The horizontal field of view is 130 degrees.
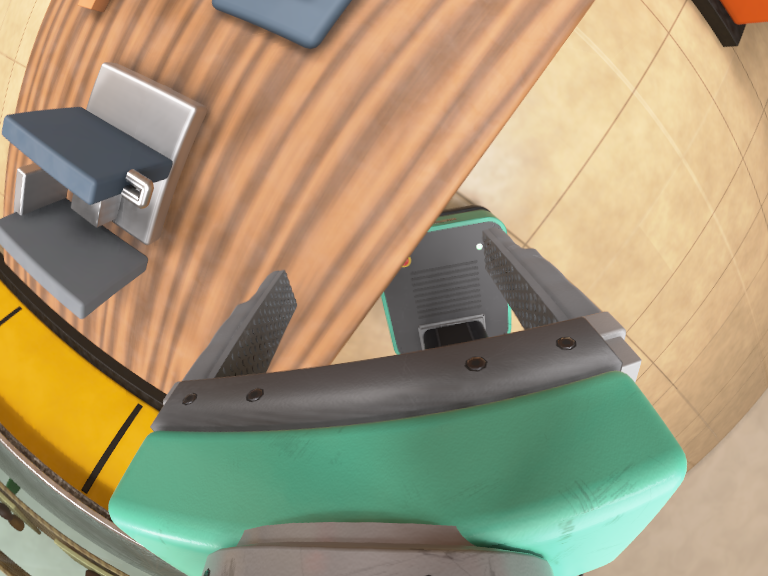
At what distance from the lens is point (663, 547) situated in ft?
7.033

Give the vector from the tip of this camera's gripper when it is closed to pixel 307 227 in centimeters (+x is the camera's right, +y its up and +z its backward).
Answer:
(-10.8, 7.5, -27.6)

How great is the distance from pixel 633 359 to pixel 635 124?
1635mm

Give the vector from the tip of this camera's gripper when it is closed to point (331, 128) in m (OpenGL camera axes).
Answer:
(-0.069, 0.197, -0.217)

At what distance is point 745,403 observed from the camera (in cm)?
200.9

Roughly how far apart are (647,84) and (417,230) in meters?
1.499

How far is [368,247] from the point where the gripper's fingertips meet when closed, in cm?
29.3

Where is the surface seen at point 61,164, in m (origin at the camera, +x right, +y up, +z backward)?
(-0.337, 0.129, -0.221)

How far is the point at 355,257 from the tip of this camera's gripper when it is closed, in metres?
0.300

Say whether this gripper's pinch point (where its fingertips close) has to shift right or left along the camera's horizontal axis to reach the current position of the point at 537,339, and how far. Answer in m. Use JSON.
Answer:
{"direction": "right", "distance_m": 0.033}

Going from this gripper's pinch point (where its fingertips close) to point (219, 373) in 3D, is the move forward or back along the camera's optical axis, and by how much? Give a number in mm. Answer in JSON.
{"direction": "back", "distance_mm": 80}

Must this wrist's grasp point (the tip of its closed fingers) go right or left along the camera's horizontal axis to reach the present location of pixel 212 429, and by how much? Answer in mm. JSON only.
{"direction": "left", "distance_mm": 39}

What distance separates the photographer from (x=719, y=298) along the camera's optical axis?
1450 millimetres

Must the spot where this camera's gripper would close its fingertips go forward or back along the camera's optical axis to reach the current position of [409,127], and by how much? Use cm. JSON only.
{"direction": "forward", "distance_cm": 21.5}

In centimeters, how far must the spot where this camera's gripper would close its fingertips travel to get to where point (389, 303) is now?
100.8

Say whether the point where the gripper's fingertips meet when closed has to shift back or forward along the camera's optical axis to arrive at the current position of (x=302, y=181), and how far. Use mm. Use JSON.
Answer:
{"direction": "forward", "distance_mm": 248}

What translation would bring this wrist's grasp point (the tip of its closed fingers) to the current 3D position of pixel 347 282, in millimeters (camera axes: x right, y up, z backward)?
(-55, -2, -313)

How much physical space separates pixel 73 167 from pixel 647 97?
1.844 meters

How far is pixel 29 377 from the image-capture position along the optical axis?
1.144 metres

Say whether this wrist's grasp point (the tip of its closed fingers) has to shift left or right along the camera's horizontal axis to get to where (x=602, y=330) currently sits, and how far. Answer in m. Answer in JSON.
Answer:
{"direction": "right", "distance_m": 0.059}
